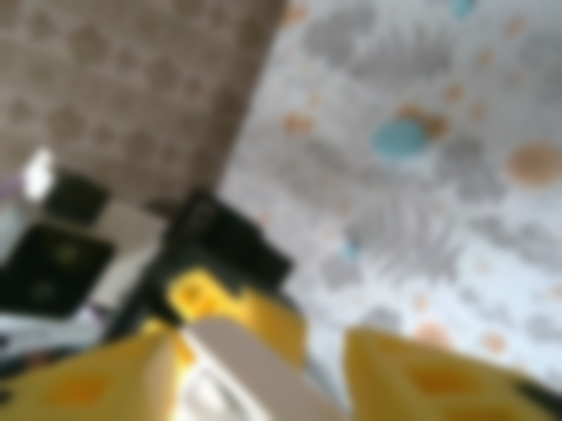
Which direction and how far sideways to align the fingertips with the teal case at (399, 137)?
right by 16.3 cm
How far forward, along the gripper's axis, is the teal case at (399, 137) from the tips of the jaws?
34.4 cm
